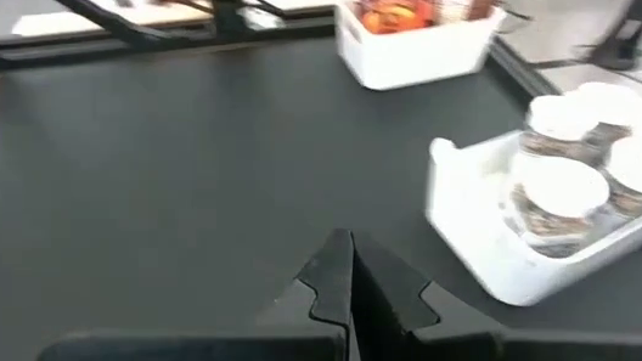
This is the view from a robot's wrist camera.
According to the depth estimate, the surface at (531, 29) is 234 cm from the camera.
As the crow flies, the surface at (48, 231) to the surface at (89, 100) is 22 cm.
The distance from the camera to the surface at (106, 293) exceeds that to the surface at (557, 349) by 30 cm.
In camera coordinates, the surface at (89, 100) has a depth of 52 cm.
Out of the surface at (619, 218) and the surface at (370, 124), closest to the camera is the surface at (619, 218).
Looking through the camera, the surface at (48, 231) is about 37 cm away.
